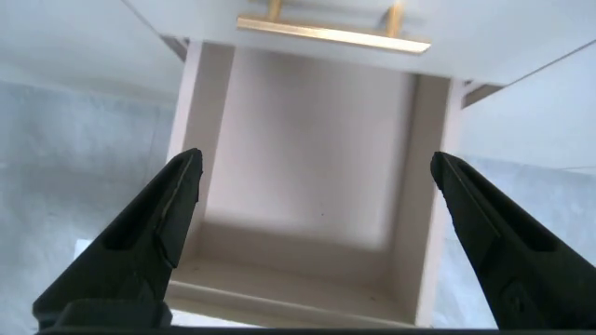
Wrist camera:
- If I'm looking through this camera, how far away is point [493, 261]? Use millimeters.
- Approximately 88 millimetres
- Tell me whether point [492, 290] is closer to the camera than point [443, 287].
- Yes
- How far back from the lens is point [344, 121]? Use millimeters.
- Approximately 509 millimetres
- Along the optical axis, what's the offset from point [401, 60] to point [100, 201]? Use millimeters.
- Approximately 575 millimetres
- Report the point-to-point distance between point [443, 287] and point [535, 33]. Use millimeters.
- Approximately 763 millimetres
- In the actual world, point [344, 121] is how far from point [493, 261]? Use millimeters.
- Approximately 434 millimetres
